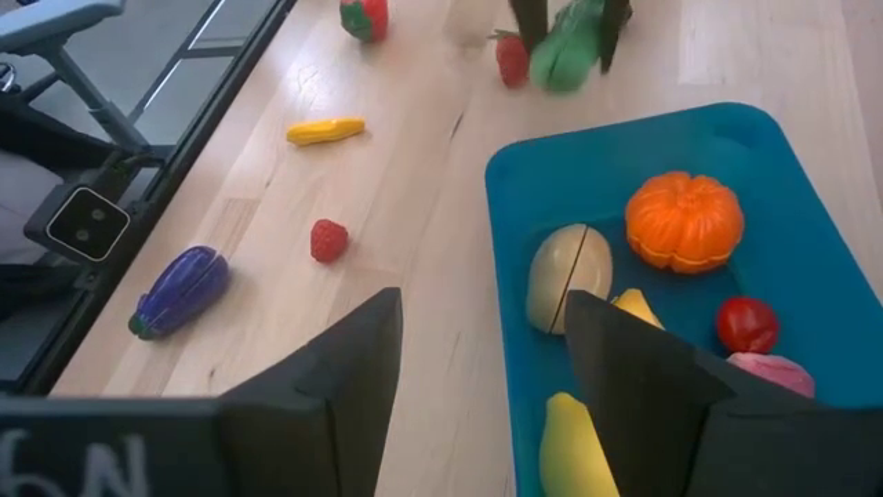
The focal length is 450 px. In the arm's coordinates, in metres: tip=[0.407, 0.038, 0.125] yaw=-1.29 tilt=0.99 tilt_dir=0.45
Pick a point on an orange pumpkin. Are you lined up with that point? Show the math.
Orange pumpkin: pixel (683, 220)
Where the gripper would land if lowered straight down: (527, 438)
Gap right in the picture ≈ 0.085 m
Gap up in the picture ≈ 0.083 m
Picture right, in the arm's axes = (cos(yaw), sin(yaw)) = (cos(-1.29), sin(-1.29)) = (0.277, -0.961)
Picture up, in the arm's axes = (-sin(yaw), cos(yaw)) = (0.961, 0.277)
Move = gap right * picture right + gap up * picture up = 0.085 * (0.277, -0.961) + 0.083 * (0.961, 0.277) = (0.103, -0.059) m
New position = tip + move = (0.407, 0.038) + (0.103, -0.059) = (0.510, -0.021) m
Length of the move = sqrt(0.103^2 + (-0.059)^2) = 0.119 m
Lined up (within 0.02 m)? 0.119 >= 0.02, so no
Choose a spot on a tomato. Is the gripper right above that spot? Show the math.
Tomato: pixel (745, 325)
Where the gripper would land if lowered straight down: (527, 438)
Gap right in the picture ≈ 0.104 m
Gap up in the picture ≈ 0.040 m
Picture right, in the arm's axes = (cos(yaw), sin(yaw)) = (cos(-1.29), sin(-1.29)) = (0.277, -0.961)
Picture up, in the arm's axes = (-sin(yaw), cos(yaw)) = (0.961, 0.277)
Move = gap right * picture right + gap up * picture up = 0.104 * (0.277, -0.961) + 0.040 * (0.961, 0.277) = (0.067, -0.089) m
New position = tip + move = (0.407, 0.038) + (0.067, -0.089) = (0.474, -0.051) m
Length of the move = sqrt(0.067^2 + (-0.089)^2) = 0.111 m
Lined up (within 0.02 m)? 0.111 >= 0.02, so no
